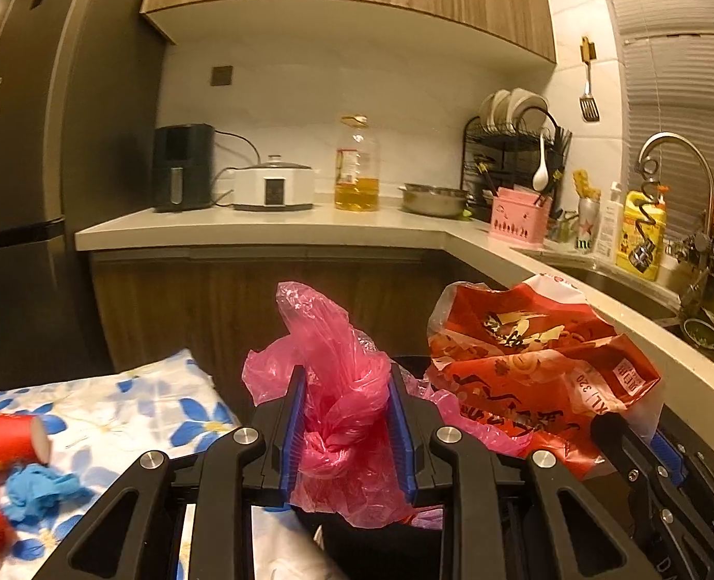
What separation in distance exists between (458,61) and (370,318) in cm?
121.6

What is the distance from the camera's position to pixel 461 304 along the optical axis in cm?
17.5

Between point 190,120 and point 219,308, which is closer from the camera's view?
point 219,308

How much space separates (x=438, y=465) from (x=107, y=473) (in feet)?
1.063

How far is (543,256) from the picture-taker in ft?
2.316

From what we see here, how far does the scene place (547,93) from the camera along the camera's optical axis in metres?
0.940

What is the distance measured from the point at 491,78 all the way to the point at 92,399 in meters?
1.739

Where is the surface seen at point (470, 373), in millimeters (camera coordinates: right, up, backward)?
(60, -43, -157)

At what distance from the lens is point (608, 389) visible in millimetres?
102

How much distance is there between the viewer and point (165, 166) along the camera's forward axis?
2.762 ft

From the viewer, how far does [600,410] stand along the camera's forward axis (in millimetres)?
101

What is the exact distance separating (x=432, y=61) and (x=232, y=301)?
126.6 centimetres

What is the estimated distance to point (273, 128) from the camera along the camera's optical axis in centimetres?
110.7

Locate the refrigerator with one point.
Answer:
(12, 167)

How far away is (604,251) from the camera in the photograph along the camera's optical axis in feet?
2.373

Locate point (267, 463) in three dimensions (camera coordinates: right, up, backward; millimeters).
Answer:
(-22, -43, -69)

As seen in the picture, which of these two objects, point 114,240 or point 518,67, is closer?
point 114,240

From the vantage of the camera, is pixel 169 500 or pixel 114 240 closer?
pixel 169 500
